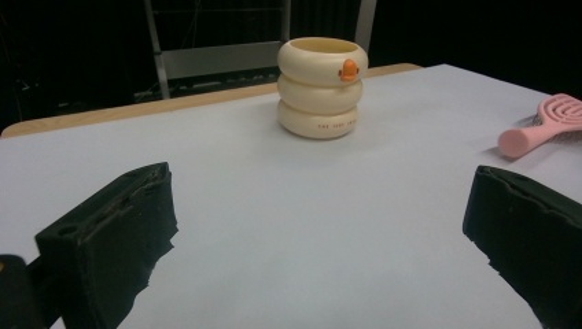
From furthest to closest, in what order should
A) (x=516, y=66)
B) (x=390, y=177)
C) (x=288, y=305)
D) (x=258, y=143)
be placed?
1. (x=516, y=66)
2. (x=258, y=143)
3. (x=390, y=177)
4. (x=288, y=305)

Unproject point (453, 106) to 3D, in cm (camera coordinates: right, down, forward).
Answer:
(25.5, -9.2, 46.5)

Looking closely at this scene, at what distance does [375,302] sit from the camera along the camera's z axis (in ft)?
0.612

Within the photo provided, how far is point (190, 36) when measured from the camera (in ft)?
5.858

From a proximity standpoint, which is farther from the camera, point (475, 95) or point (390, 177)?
point (475, 95)

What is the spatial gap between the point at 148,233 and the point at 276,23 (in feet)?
6.662

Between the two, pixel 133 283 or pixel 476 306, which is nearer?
pixel 133 283

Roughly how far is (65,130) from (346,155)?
33.1cm

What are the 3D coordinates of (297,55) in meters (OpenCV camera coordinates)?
(0.006, -0.115, 0.314)

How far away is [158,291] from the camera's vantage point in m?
0.186

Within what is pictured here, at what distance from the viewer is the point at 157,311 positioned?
0.175 m

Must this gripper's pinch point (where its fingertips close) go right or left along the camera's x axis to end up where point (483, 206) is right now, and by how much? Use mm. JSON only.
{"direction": "right", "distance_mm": 45}

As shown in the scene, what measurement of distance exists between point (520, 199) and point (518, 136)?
1.063 feet

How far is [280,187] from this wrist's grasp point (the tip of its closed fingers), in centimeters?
16.7

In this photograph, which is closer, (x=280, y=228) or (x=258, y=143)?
(x=280, y=228)

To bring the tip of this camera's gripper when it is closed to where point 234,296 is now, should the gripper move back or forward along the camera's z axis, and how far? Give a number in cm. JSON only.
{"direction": "forward", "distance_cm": 7.2}

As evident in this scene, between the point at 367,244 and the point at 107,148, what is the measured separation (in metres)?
0.285

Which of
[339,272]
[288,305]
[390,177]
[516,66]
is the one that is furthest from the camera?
[516,66]

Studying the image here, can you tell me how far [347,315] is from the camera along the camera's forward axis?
0.179 metres

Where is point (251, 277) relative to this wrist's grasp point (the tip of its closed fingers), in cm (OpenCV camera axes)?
(-3.6, 6.8, 8.4)

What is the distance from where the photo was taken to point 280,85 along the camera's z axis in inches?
13.64

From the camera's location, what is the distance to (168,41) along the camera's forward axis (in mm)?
1758

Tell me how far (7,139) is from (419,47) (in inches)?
51.41

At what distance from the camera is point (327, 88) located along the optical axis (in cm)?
32.0

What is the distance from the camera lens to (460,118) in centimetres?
42.7

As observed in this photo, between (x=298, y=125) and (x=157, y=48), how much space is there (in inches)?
56.04

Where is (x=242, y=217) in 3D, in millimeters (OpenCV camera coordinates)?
(-40, 43, 244)
